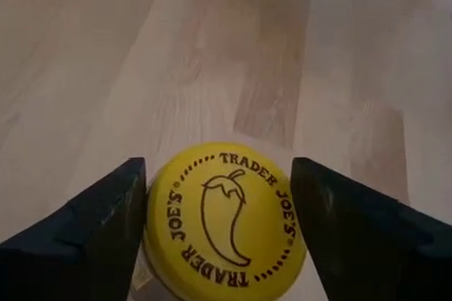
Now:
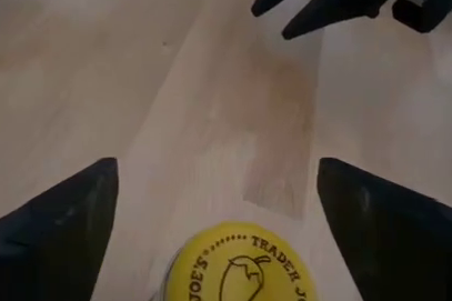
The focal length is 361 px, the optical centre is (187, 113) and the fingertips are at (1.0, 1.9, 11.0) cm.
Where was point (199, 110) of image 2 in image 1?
[185, 42]
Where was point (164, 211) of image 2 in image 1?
[151, 144]
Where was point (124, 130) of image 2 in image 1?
[106, 67]
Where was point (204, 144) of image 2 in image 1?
[192, 75]
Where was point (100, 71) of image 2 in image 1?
[78, 5]
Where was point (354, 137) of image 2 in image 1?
[346, 64]
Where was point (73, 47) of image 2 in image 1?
out of view
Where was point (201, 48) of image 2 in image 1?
out of view
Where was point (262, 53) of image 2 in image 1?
out of view
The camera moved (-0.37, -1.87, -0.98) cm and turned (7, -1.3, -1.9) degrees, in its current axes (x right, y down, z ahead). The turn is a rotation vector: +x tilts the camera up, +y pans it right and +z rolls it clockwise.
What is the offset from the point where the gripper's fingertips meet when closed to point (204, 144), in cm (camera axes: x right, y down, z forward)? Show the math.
Same point in image 1: (192, 75)
Lens distortion: small
Without the rotation = (192, 75) rotated by (-7, 1.3, 1.9) degrees = (201, 120)
Disparity in y = 120 - 144 = -24 px
Pixels from centre = 120 - 113 = 7 px
Depth = (focal length * move down - pixels from centre * move ahead) / disparity = (361 * (-1.87) - 7 * (-0.98)) / (-24) = (-675.07 - (-6.86)) / (-24) = -668.21 / (-24) = 27.8 cm
Right of the camera = (x - centre x) * depth / focal length = (204 - 187) * 27.8 / 361 = 1.3 cm
Down from the camera = (y - centre y) * depth / focal length = (144 - 113) * 27.8 / 361 = 2.4 cm
Offset = (right, down, depth) - fingertips = (1.3, 2.4, 27.8) - (1.0, 1.9, 11.0) = (0.3, 0.5, 16.8) cm
Would closing now pinch that exact spot? no
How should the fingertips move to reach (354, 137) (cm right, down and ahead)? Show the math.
Same point in image 1: (346, 64)
Lens distortion: small
Without the rotation = (346, 64) rotated by (-7, 1.3, 1.9) degrees = (355, 114)
Disparity in y = 114 - 137 = -23 px
Pixels from centre = 114 - 113 = 1 px
Depth = (focal length * move down - pixels from centre * move ahead) / disparity = (361 * (-1.87) - 1 * (-0.98)) / (-23) = (-675.07 - (-0.98)) / (-23) = -674.09 / (-23) = 29.3 cm
Right of the camera ~ 13.7 cm
Down from the camera ~ 1.9 cm
Offset = (right, down, depth) - fingertips = (13.7, 1.9, 29.3) - (1.0, 1.9, 11.0) = (12.7, 0.0, 18.3) cm
Would closing now pinch that exact spot? no
